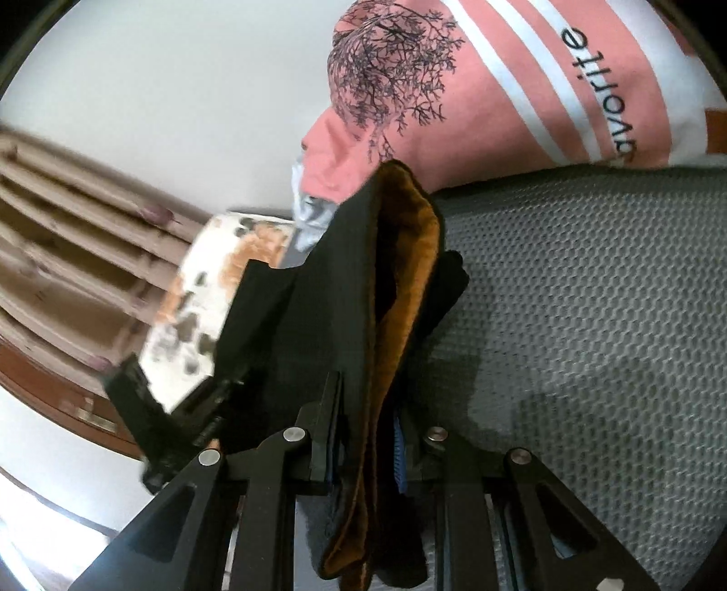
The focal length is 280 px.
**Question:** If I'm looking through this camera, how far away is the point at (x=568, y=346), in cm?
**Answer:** 10.1 centimeters

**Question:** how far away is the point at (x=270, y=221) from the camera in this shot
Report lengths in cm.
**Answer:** 64.8 centimeters

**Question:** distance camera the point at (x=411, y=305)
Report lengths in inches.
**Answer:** 4.0 inches

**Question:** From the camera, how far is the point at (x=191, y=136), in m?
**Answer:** 0.428 meters

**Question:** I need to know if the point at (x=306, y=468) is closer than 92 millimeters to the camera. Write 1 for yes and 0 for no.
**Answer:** 1

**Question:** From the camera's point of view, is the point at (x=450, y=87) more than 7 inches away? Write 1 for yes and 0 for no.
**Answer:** 0

